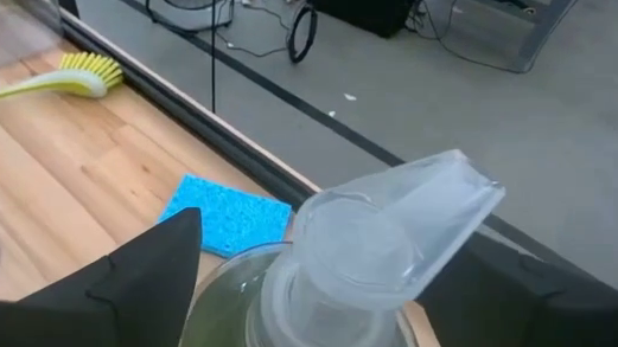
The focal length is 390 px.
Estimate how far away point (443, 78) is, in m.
2.07
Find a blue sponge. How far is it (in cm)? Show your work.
Pixel: (243, 217)
Opposite edges: (167, 204), (281, 238)
Span in pixels = √((281 - 167)² + (238 - 204)²) = 119 px
Physical span ≈ 10.2 cm
Distance = focal length · physical span / span in pixels = 390 · 10.2 / 119 = 33.4 cm
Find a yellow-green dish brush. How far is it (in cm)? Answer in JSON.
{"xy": [88, 75], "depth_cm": 42.0}
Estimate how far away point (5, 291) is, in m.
0.28
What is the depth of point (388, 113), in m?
1.82
